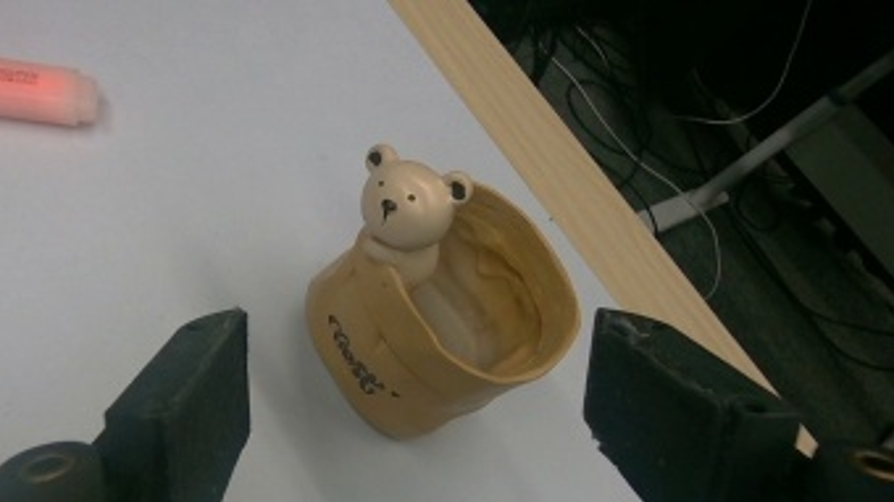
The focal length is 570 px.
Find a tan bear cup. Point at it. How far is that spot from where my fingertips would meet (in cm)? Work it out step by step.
Where the fingertips would meet: pixel (412, 347), depth ≈ 11.2 cm
Tan bear cup: pixel (443, 314), depth ≈ 22.1 cm
Forward = object depth - fingertip depth = 22.1 - 11.2 = 10.9 cm
Right of the fingertips ≈ 2.1 cm
Down from the fingertips ≈ -0.7 cm
Distance = √(forward² + right² + down²) = √(10.9² + 2.1² + (-0.7)²) = 11.1 cm
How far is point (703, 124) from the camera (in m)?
1.59
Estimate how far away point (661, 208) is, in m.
1.42
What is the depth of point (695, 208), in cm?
145.4
